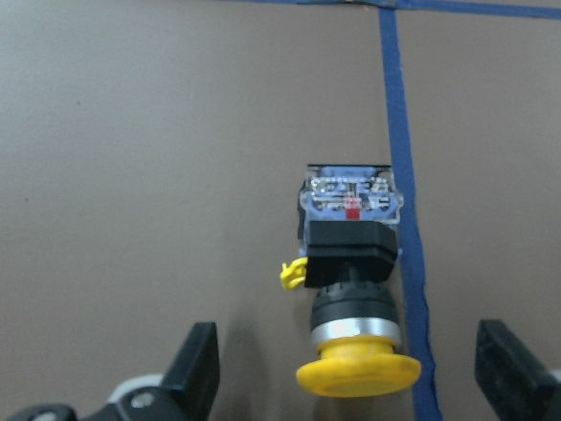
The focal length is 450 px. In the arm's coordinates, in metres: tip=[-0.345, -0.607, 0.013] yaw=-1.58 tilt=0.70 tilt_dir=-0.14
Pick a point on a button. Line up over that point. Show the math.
Button: pixel (348, 276)
Spot straight below the gripper: (346, 336)
Error right in the picture ≈ -0.002 m
Error up in the picture ≈ 0.014 m
Picture right, in the arm's axes = (cos(yaw), sin(yaw)) = (cos(-1.58), sin(-1.58)) = (-0.009, -1.000)
Picture up, in the arm's axes = (-sin(yaw), cos(yaw)) = (1.000, -0.009)
Move = error right × picture right + error up × picture up = -0.002 × (-0.009, -1.000) + 0.014 × (1.000, -0.009) = (0.014, 0.002) m
Target = tip + move = (-0.345, -0.607) + (0.014, 0.002) = (-0.331, -0.605) m
Length of the move = √(0.014² + 0.002²) = 0.014 m
Already lined up (within 0.02 m)? 0.014 < 0.02, so yes
